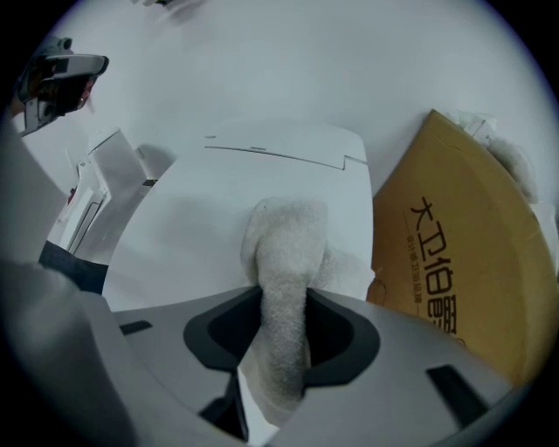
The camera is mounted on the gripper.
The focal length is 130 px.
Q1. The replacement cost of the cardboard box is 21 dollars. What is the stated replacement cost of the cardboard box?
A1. 21 dollars

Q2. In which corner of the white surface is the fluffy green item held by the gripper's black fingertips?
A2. The fluffy item between the gripper's black fingertips is white, not green.

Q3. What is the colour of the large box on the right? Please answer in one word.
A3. Brown

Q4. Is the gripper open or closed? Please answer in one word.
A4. Closed

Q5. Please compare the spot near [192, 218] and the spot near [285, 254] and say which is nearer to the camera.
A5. the spot near [285, 254]

